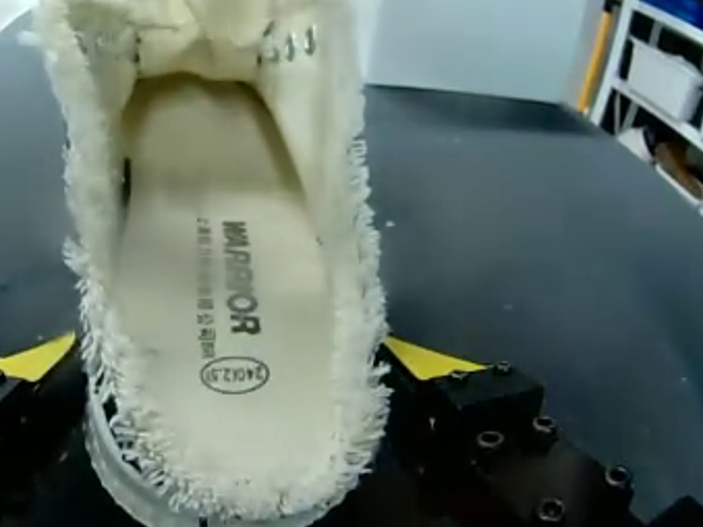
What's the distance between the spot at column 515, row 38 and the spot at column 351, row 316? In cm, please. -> 42.4
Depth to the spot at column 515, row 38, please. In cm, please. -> 40.1
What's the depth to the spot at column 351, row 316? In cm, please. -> 10.1
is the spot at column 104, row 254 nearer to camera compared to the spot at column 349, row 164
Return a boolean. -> True
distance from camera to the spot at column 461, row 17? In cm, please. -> 36.0
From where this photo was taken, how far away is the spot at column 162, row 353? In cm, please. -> 10.6
